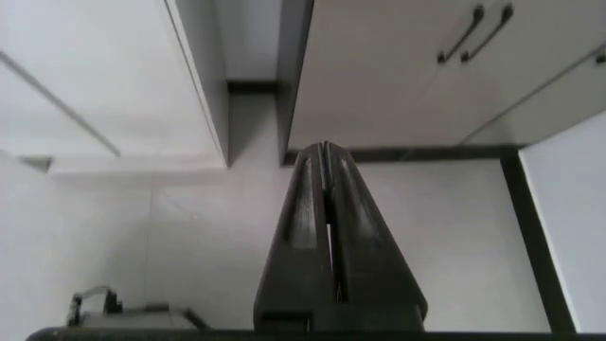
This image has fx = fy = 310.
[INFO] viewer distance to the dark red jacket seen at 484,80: not found
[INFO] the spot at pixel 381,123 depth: 87.3 cm
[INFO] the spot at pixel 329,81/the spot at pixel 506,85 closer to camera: the spot at pixel 329,81
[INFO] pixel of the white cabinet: 95,77
